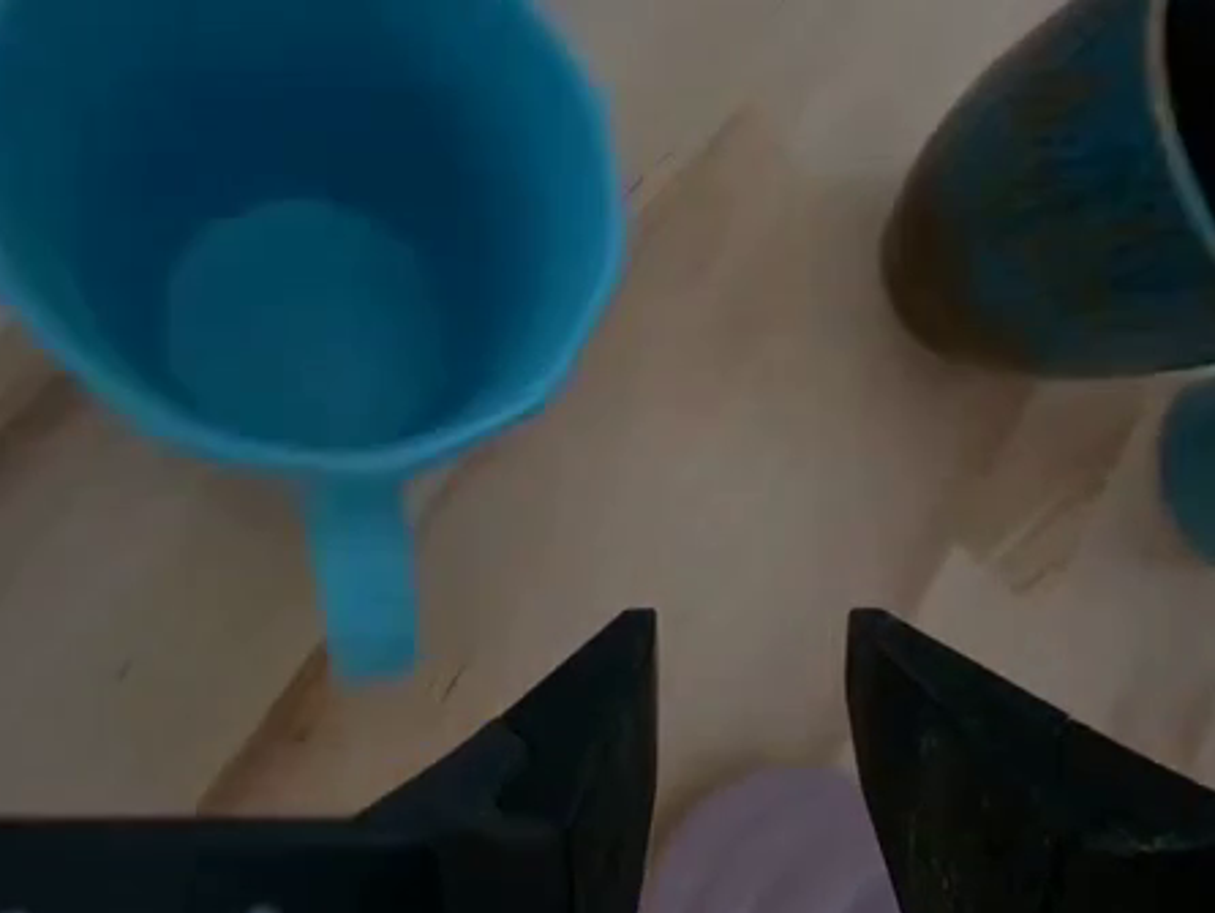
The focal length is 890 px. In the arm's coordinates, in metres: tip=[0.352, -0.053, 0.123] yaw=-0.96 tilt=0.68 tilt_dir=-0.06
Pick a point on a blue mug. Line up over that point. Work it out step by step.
Blue mug: at (290, 189)
Where the gripper would land: (493, 651)
Gap right in the picture ≈ -0.056 m
Gap up in the picture ≈ 0.104 m
Picture right, in the arm's axes = (cos(yaw), sin(yaw)) = (cos(-0.96), sin(-0.96)) = (0.574, -0.819)
Picture up, in the arm's axes = (-sin(yaw), cos(yaw)) = (0.819, 0.574)
Move = gap right · picture right + gap up · picture up = -0.056 · (0.574, -0.819) + 0.104 · (0.819, 0.574) = (0.053, 0.106) m
Target = tip + move = (0.352, -0.053) + (0.053, 0.106) = (0.405, 0.053) m
Length of the move = √(0.053² + 0.106²) = 0.119 m
Already lined up (within 0.02 m)? 0.119 ≥ 0.02, so no
